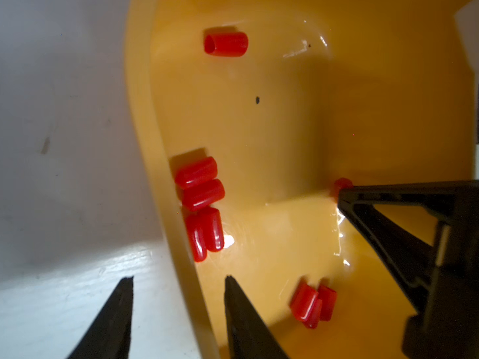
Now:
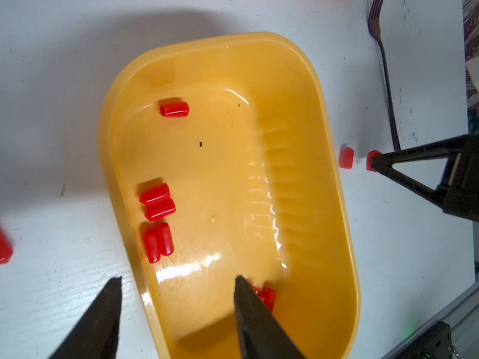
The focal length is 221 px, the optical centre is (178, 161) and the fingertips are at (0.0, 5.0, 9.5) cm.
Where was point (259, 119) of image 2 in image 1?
[339, 67]
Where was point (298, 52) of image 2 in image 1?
out of view
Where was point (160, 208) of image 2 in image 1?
[203, 193]
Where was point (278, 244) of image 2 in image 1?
[341, 235]
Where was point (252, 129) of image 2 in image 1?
[326, 82]
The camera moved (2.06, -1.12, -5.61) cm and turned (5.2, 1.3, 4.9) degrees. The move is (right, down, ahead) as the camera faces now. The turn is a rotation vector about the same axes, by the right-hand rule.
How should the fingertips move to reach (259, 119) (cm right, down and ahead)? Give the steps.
In image 1: (339, 67)
Lens distortion: small
Corrected for the turn = (339, 67) rotated by (-5.2, -1.3, -4.9) degrees = (319, 79)
Shift in x = 319 - 259 = 60 px
Pixels from centre = 319 - 178 = 141 px
Depth = (focal length * move right - pixels from centre * move ahead) / shift = (221 * 2.06 - 141 * (-5.61)) / 60 = (455.26 - (-791.01)) / 60 = 1246.27 / 60 = 20.8 cm
Right of the camera: about 7.6 cm
Down from the camera: about -3.8 cm
From the fingertips = (right, down, depth) - fingertips = (7.6, -3.8, 20.8) - (0.0, 5.0, 9.5) = (7.6, -8.8, 11.3) cm
Between the fingers? no
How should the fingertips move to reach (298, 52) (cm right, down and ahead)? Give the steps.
In image 1: out of view, so can't triangulate
Depth by eye: about 15.3 cm
Right of the camera: about 8.3 cm
Down from the camera: about -7.1 cm
From the fingertips = (right, down, depth) - fingertips = (8.3, -7.1, 15.3) - (0.0, 5.0, 9.5) = (8.3, -12.1, 5.8) cm
Between the fingers? no
